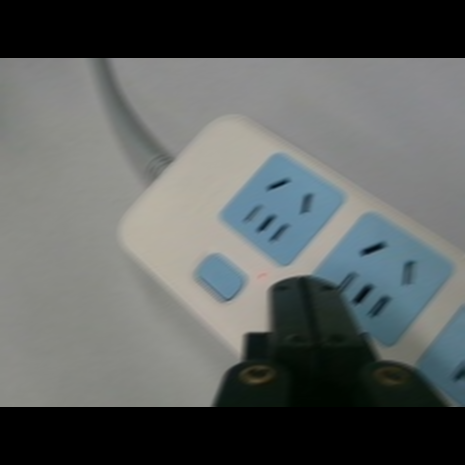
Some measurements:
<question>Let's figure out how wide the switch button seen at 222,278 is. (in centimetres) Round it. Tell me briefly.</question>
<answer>I'd put it at 1 cm.</answer>
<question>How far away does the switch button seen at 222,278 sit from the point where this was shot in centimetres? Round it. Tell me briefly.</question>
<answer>About 14 cm.</answer>
